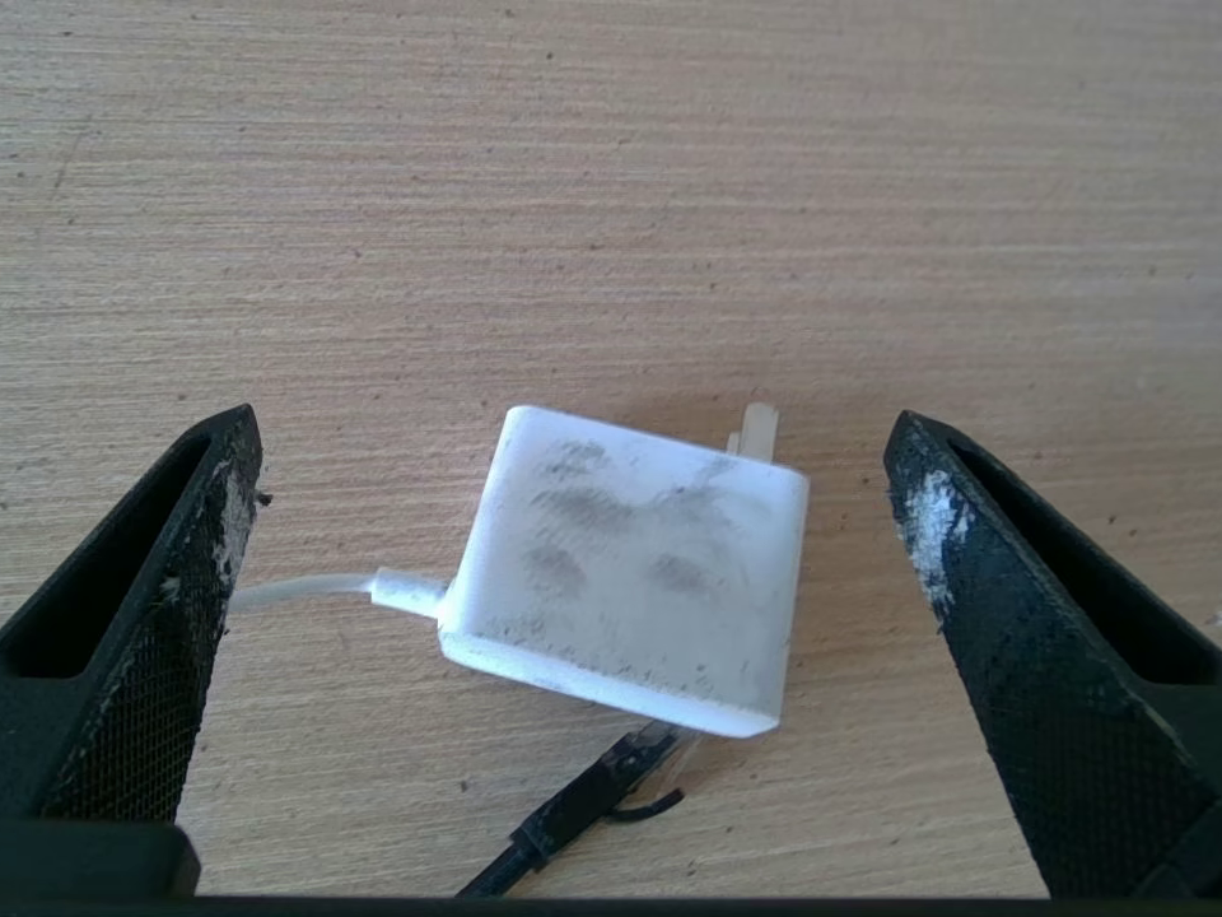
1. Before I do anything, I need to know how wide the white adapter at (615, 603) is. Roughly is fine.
6 centimeters.
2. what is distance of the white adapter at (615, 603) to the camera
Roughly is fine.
14 centimeters.
